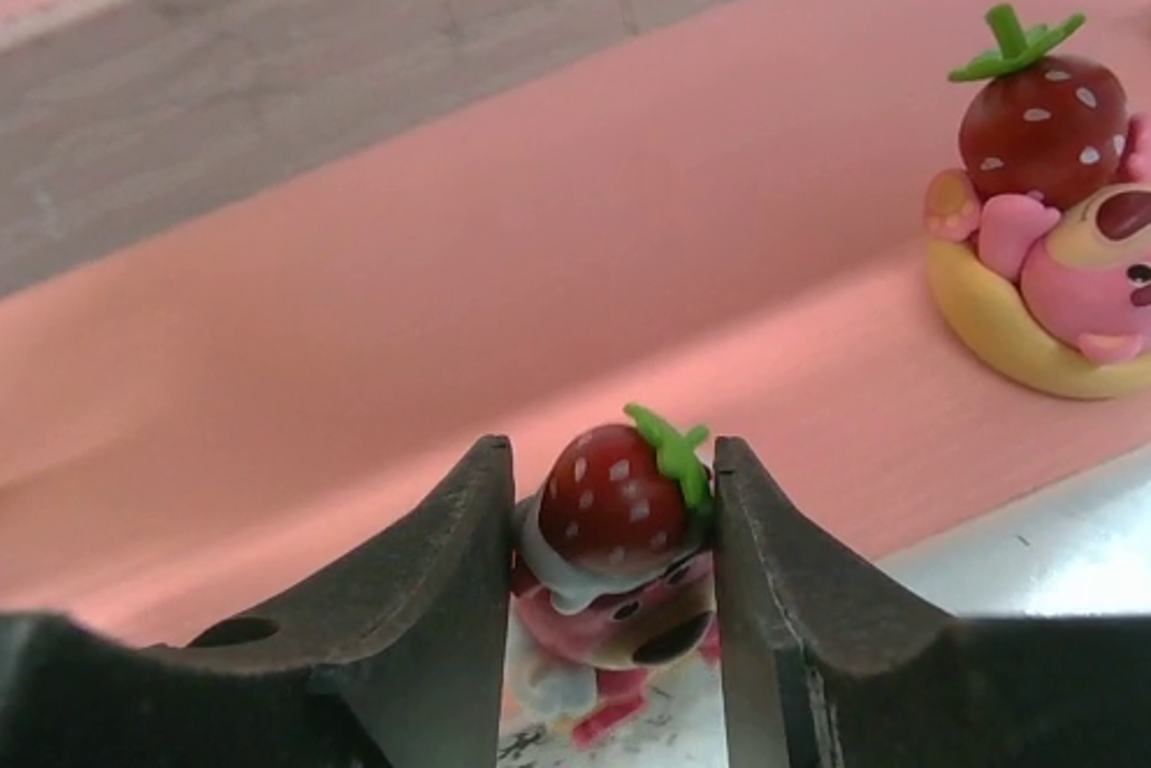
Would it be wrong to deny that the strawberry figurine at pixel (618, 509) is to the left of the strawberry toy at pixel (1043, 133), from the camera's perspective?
yes
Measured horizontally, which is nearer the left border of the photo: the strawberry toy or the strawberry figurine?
the strawberry figurine
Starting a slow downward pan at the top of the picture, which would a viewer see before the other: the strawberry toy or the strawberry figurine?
the strawberry toy
